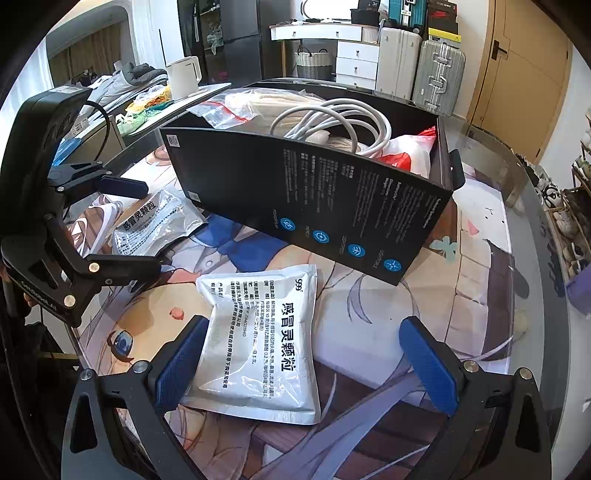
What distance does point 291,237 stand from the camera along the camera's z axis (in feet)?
0.45

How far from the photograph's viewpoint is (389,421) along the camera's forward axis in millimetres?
81

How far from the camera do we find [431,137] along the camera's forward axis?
4.05 inches

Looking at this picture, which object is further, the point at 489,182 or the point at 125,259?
the point at 489,182

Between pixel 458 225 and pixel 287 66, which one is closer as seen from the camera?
pixel 458 225

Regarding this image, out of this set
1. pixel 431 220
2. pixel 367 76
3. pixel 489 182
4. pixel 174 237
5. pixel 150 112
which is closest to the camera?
pixel 431 220

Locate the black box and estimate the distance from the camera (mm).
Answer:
(313, 199), 104 mm

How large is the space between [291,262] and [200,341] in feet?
0.23

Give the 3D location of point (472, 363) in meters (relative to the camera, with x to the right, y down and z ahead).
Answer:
(0.063, 0.040, 0.061)

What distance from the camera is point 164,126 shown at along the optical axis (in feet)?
0.36

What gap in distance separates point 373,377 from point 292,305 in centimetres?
5.4

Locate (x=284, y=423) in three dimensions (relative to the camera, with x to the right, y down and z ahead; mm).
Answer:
(-10, 76, 84)

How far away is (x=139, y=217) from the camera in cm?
15.0

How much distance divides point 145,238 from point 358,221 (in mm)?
151

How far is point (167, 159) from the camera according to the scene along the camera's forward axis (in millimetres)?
216

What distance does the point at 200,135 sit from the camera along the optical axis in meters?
0.10

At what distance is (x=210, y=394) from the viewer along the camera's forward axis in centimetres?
8.3

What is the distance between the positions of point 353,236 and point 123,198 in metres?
0.24
